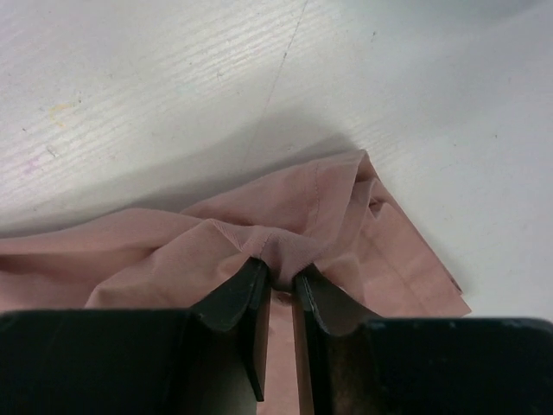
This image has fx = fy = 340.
camera-to-cloth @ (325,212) distance ... 17.8 cm
the cloth lateral position vs fingertips ... 2.3 cm to the right
